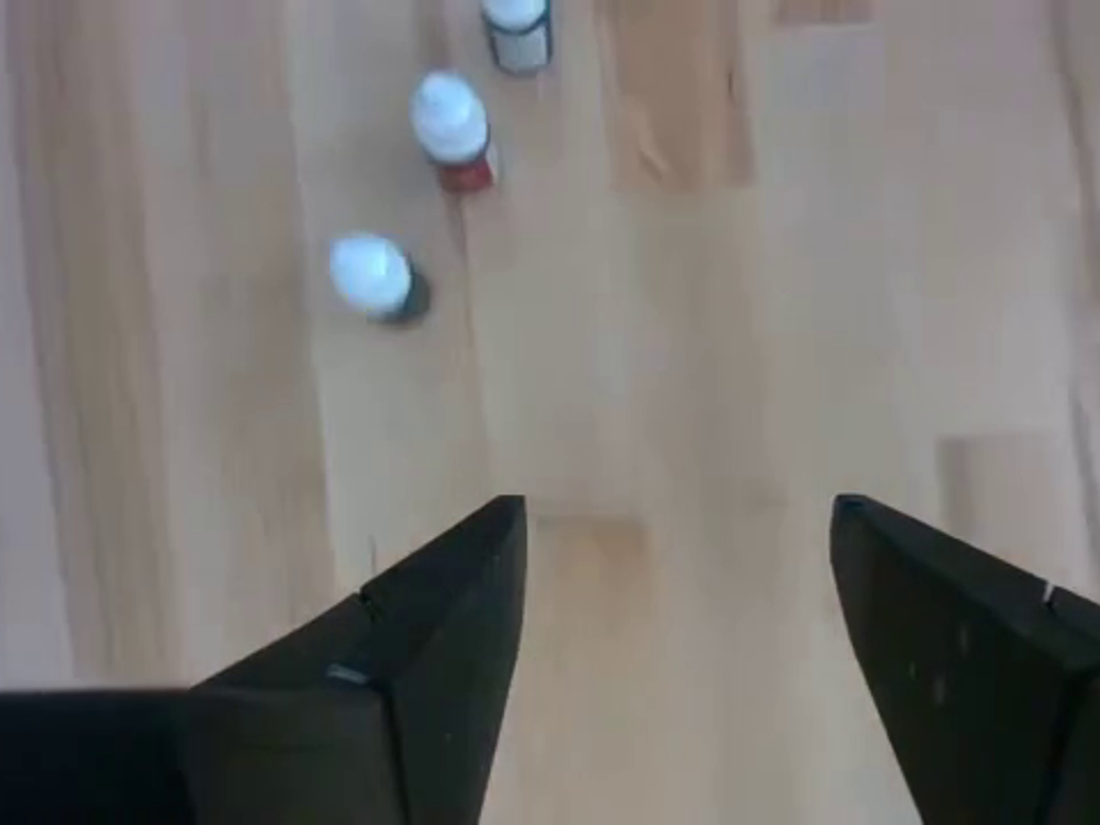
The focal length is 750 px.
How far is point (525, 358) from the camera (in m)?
0.215
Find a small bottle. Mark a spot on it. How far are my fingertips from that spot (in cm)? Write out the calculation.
Where the fingertips would meet: pixel (700, 539), depth ≈ 10.9 cm
Small bottle: pixel (452, 127), depth ≈ 17.8 cm
Ahead = object depth - fingertip depth = 17.8 - 10.9 = 6.9 cm
Right of the fingertips ≈ -5.3 cm
Down from the fingertips ≈ -8.7 cm
Distance = √(ahead² + right² + down²) = √(6.9² + (-5.3)² + (-8.7)²) = 12.3 cm
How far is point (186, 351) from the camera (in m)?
0.210
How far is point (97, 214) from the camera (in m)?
0.211
